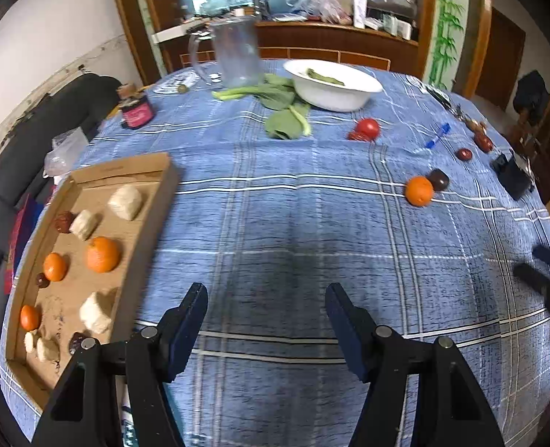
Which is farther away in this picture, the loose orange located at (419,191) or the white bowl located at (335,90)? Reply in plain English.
The farther one is the white bowl.

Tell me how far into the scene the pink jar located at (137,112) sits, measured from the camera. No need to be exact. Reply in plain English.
It's about 31 cm away.

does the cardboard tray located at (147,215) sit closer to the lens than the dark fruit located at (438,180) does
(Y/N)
Y.

